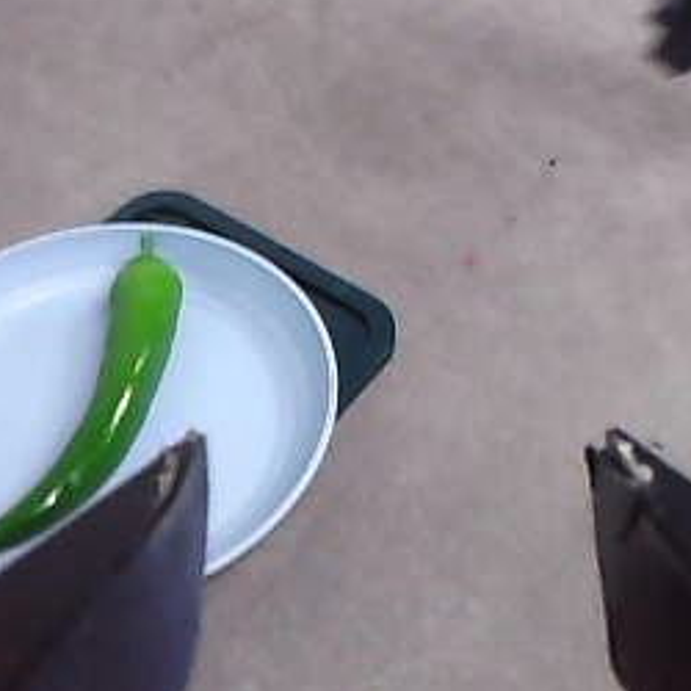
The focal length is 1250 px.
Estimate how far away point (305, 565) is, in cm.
50.8
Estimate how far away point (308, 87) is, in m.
0.721
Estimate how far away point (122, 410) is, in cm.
53.8
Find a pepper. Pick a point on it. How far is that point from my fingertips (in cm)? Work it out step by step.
Where the fingertips would meet: at (415, 524), depth ~ 12.3 cm
Pepper: at (147, 288), depth ~ 58.1 cm
Ahead = object depth - fingertip depth = 58.1 - 12.3 = 45.8 cm
Right of the fingertips ~ -12.0 cm
Down from the fingertips ~ 0.1 cm
Straight-line distance = sqrt(ahead**2 + right**2 + down**2) = sqrt(45.8**2 + (-12.0)**2 + 0.1**2) = 47.3 cm
